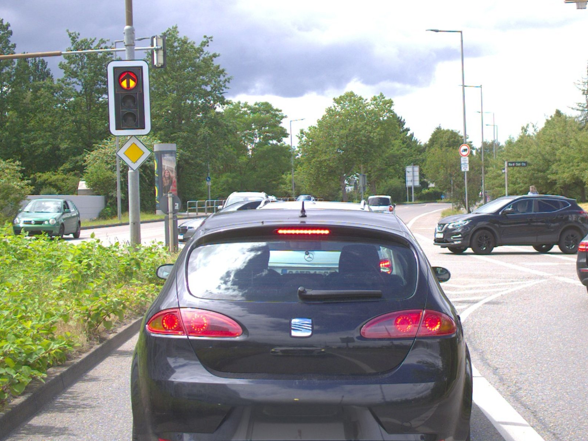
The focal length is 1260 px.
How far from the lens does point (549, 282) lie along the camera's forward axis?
74.4 feet

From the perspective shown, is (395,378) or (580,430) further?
(580,430)

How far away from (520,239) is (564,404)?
81.5ft

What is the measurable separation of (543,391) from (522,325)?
5.28 metres

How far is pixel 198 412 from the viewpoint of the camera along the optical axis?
601cm

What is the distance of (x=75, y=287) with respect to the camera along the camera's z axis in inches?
589

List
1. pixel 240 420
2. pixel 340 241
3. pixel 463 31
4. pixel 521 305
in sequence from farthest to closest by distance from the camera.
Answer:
pixel 463 31, pixel 521 305, pixel 340 241, pixel 240 420

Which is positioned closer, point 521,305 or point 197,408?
point 197,408

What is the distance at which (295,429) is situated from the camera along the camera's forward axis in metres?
5.82

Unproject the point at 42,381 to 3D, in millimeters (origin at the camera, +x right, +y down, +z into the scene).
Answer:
(-1590, 1013, 8004)

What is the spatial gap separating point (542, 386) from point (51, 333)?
13.5 feet

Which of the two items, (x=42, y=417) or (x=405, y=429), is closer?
(x=405, y=429)

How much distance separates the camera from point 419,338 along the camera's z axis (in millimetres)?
6214

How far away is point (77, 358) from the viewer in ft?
35.2

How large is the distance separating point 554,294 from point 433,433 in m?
14.8

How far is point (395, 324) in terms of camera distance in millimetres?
5956

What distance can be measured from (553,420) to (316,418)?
3.35 meters

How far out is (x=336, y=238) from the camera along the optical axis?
6.27 meters

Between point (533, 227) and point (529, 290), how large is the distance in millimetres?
12986

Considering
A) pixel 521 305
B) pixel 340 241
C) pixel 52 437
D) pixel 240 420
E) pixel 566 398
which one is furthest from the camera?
pixel 521 305

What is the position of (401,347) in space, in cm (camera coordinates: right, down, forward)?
(51, 59, 594)

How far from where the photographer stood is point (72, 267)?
52.1ft

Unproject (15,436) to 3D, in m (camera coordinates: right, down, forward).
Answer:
(-1.73, 1.33, 7.86)
